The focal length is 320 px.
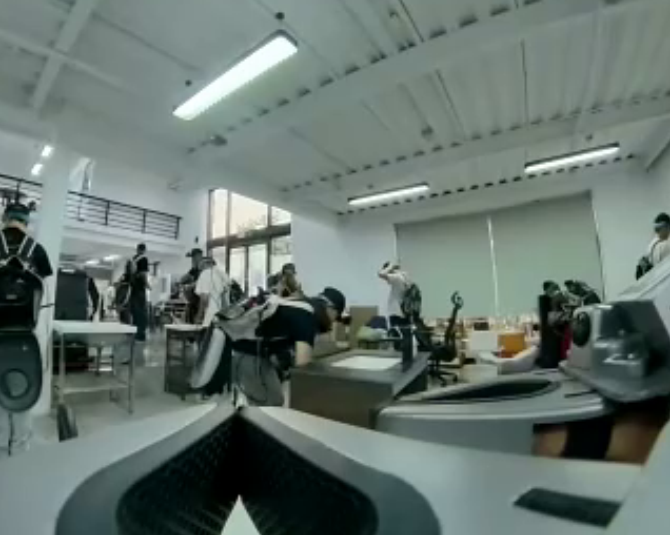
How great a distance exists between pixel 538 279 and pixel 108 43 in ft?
21.05

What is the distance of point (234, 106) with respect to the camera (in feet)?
8.75

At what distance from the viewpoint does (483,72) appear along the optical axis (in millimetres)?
2474

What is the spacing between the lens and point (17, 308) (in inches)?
46.44

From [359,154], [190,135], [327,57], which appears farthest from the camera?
[359,154]

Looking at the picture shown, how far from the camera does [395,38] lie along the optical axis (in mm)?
2046

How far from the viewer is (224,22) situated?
167.3cm

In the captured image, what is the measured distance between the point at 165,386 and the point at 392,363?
275.5 cm

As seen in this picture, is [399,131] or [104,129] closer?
[104,129]

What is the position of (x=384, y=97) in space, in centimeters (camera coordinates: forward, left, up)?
(279.1, -51.9, 155.0)

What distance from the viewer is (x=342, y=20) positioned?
1.82m

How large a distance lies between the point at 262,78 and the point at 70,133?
75.40 inches

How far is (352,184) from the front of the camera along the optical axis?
180.18 inches

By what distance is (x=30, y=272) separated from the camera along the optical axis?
123.4cm

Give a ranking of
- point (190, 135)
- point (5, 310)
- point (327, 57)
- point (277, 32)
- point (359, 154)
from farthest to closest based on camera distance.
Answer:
point (359, 154) > point (190, 135) > point (327, 57) > point (277, 32) > point (5, 310)

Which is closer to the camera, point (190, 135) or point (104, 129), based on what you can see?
point (104, 129)

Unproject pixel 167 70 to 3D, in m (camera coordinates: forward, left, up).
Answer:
(2.008, 1.262, 1.596)

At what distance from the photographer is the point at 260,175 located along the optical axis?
438.6 cm

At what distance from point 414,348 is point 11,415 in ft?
7.64

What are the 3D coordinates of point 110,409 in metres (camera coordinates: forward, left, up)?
(2.305, 1.948, -1.373)

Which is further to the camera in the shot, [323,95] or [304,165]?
[304,165]

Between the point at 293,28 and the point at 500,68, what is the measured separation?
1778 millimetres

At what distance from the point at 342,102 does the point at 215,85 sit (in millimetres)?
1064
